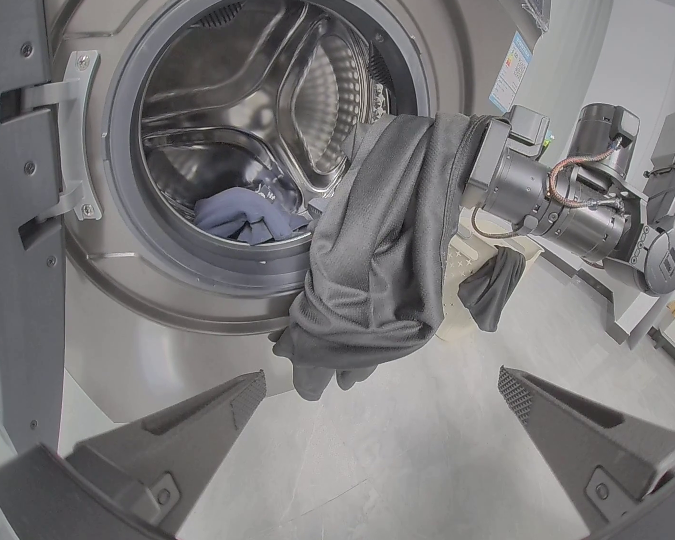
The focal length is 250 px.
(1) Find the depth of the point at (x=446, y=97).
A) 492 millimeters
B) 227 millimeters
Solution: B
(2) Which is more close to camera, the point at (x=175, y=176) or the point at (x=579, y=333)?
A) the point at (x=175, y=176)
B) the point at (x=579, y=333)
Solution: A
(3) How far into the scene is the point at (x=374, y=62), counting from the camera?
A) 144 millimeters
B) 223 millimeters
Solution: B
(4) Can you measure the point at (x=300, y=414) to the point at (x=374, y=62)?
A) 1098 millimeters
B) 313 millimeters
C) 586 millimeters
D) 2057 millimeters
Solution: C
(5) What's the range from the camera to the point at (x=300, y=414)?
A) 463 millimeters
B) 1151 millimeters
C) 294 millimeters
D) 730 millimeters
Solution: A
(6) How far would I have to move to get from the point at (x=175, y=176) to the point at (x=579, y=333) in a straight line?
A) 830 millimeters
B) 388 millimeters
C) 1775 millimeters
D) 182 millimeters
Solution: C
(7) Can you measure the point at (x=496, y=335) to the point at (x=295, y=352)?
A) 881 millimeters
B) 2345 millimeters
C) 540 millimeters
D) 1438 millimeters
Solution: A
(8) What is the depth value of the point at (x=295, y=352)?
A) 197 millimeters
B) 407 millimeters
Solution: A
